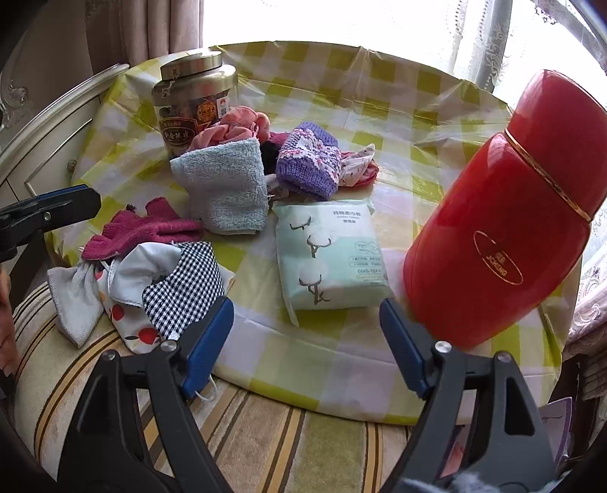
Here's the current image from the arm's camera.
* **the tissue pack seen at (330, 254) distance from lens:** 0.187 meters
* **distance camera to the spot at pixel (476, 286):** 0.122 meters
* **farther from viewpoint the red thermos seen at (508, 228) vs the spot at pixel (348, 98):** The spot at pixel (348, 98)
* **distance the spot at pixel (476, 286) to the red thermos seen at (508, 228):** 0.046 meters
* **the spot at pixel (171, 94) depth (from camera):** 0.224 meters
